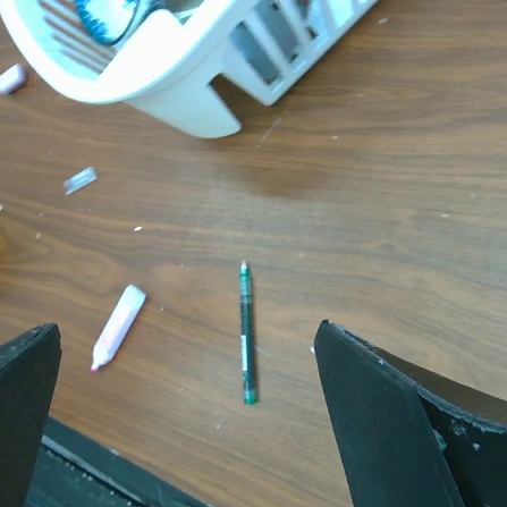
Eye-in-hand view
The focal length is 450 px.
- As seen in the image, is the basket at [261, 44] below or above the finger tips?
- Above
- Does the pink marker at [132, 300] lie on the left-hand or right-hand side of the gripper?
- Left
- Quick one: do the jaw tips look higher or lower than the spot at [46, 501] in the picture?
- Higher
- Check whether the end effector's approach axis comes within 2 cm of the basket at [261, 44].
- No
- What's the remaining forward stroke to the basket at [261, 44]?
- 23.5 cm
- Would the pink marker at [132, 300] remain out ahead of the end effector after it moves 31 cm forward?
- No
